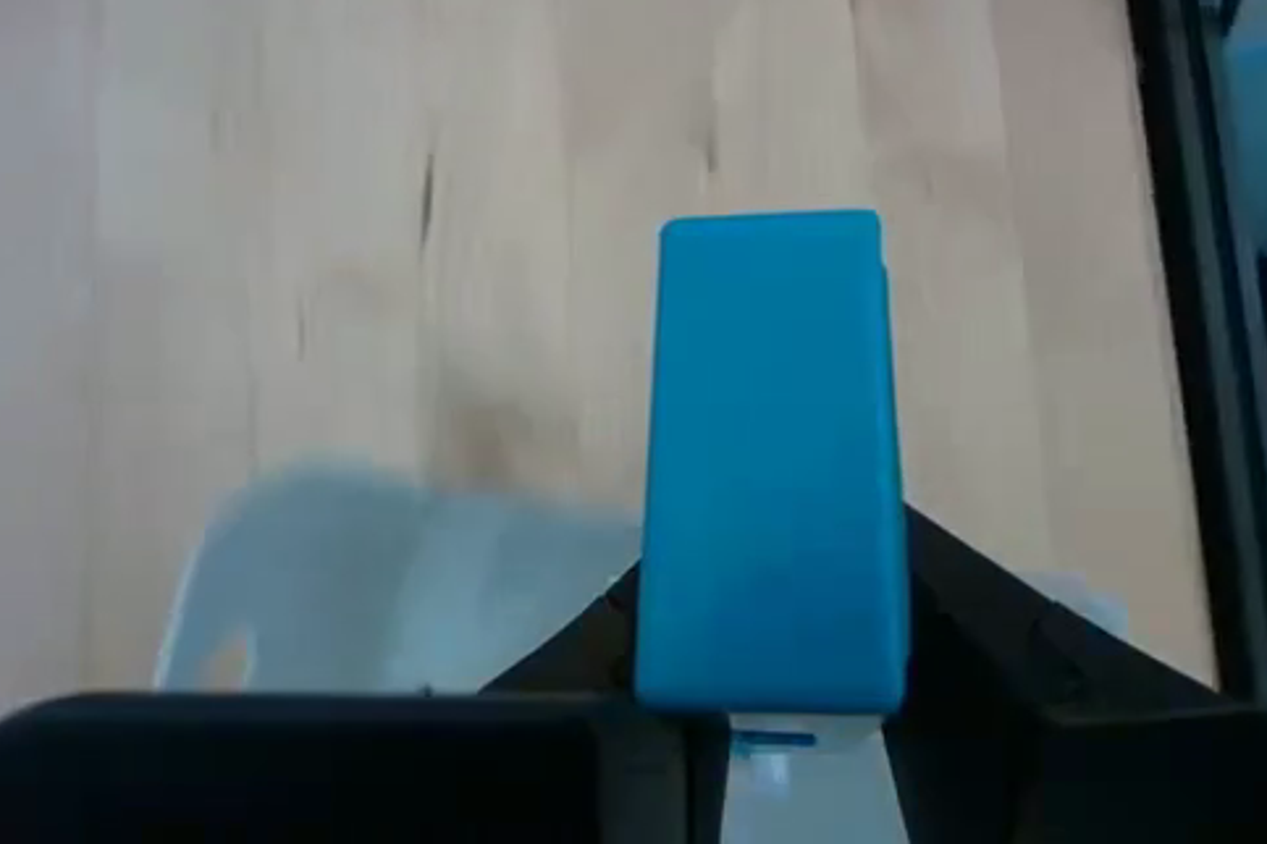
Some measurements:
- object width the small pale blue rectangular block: 2 cm
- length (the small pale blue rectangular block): 4 cm
